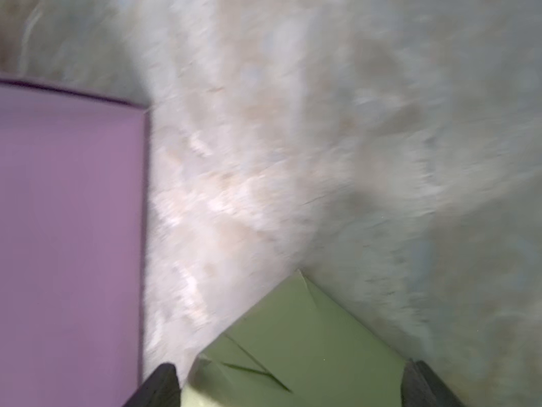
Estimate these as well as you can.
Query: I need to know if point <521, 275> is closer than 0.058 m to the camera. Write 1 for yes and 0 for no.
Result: 0
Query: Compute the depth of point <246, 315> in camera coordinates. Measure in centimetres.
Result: Around 12.0 cm.
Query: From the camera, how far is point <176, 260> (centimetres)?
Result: 18.4 cm or so.
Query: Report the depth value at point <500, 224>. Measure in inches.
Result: About 4.5 in.
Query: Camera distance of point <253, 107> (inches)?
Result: I'd say 5.9 in.
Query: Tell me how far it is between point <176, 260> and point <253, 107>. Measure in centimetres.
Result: My estimate is 8.7 cm.
